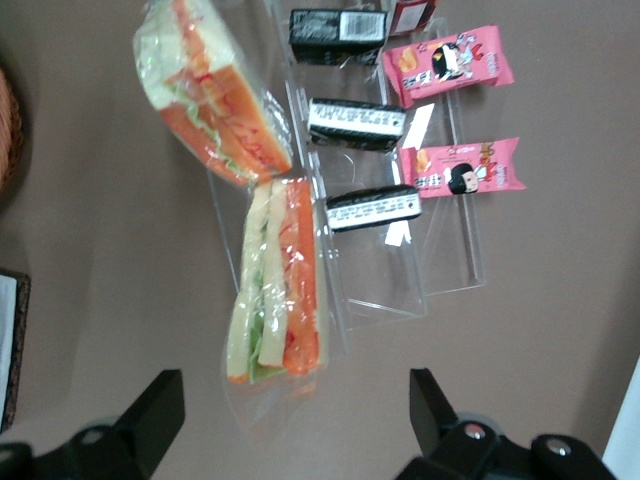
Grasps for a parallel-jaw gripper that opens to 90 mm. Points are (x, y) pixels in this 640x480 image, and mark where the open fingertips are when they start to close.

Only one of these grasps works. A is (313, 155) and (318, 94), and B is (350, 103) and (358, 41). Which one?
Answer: A

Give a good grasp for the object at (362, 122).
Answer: [[349, 160], [357, 95]]

